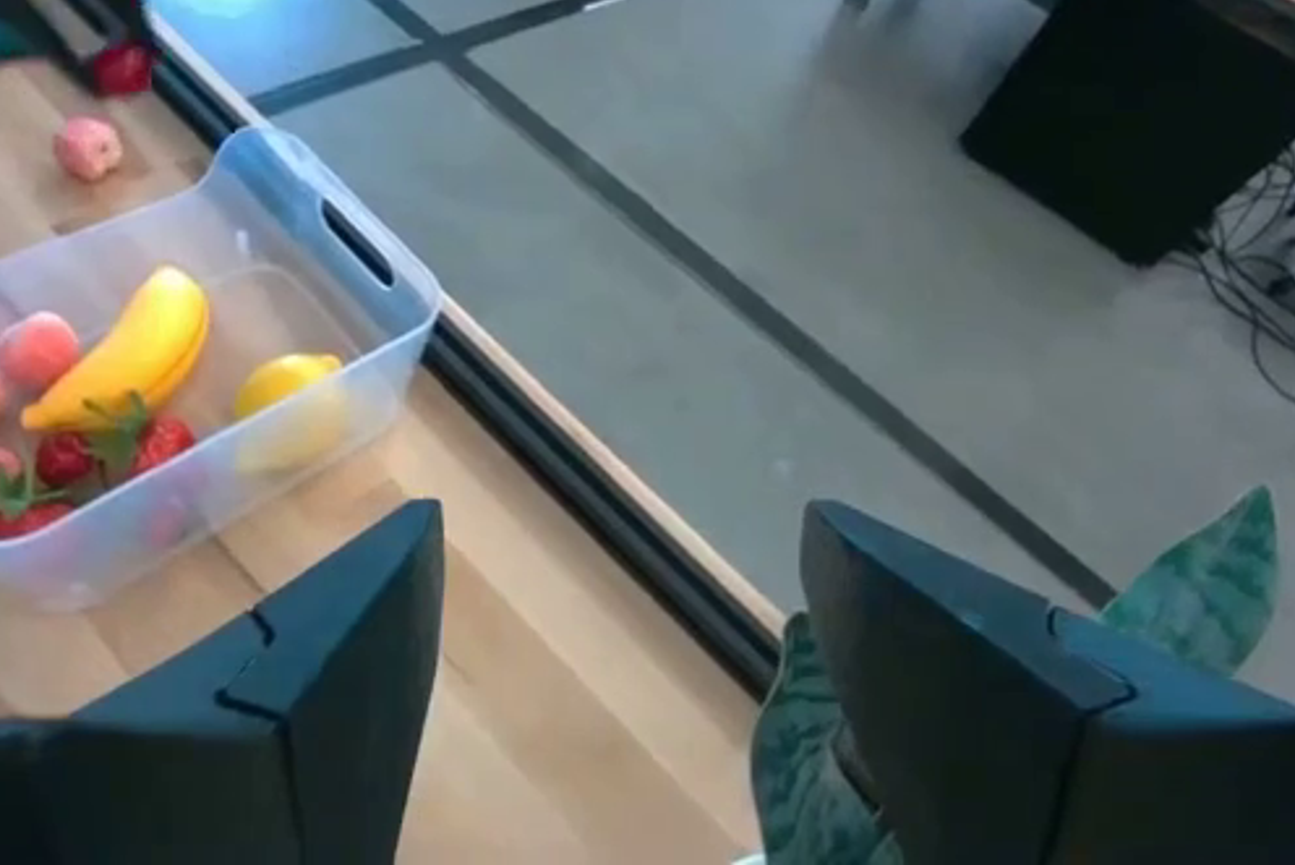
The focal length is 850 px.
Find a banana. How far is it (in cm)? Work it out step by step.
Pixel: (142, 359)
Edge pixels: (74, 427), (202, 293)
Size in pixels = √((202 − 74)² + (427 − 293)²) = 185 px
Real size ≈ 8.0 cm
Depth = focal length × real size ÷ size in pixels = 850 × 8.0 ÷ 185 = 36.8 cm
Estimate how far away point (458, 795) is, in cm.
32.1
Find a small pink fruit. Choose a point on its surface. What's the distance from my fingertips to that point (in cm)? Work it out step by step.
Where the fingertips would meet: at (652, 539), depth ≈ 10.9 cm
Small pink fruit: at (37, 346), depth ≈ 35.1 cm
Forward = object depth − fingertip depth = 35.1 − 10.9 = 24.2 cm
Right of the fingertips ≈ -23.2 cm
Down from the fingertips ≈ -3.9 cm
Straight-line distance = √(forward² + right² + down²) = √(24.2² + (-23.2)² + (-3.9)²) = 33.8 cm
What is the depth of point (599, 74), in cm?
205.1
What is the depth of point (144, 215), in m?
0.377
